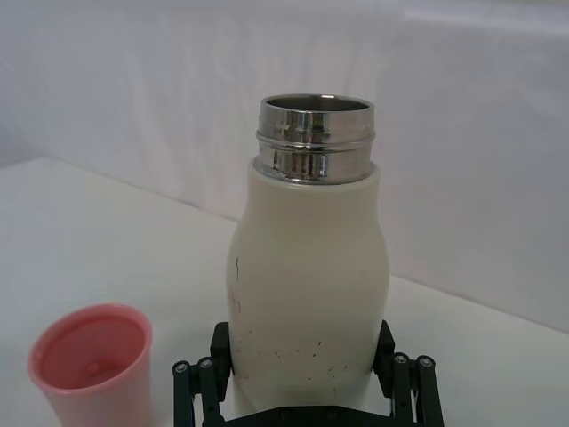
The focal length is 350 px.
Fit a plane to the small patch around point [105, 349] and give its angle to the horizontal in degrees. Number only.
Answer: 83
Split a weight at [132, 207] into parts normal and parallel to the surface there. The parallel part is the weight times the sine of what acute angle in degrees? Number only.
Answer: 0
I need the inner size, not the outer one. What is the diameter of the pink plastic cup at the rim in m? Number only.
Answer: 0.061
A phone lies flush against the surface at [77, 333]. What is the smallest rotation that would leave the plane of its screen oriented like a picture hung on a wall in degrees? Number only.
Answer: 10
